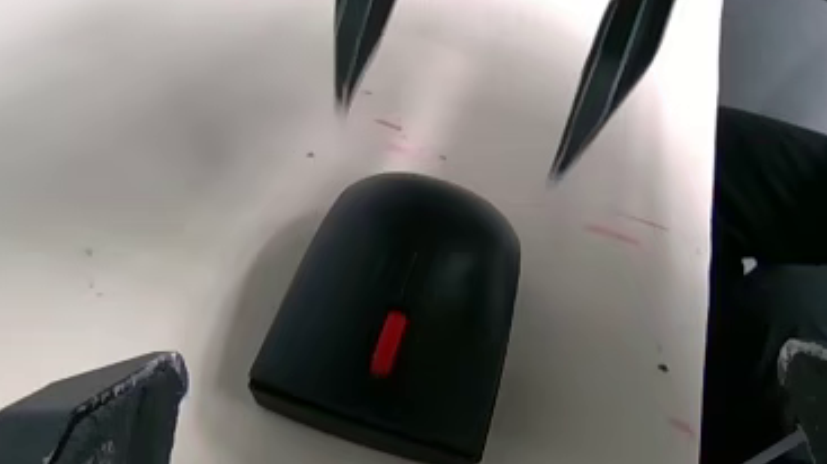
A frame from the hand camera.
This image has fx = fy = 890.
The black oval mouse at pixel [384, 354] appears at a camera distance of 214 mm.
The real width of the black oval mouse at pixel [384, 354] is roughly 57 mm.
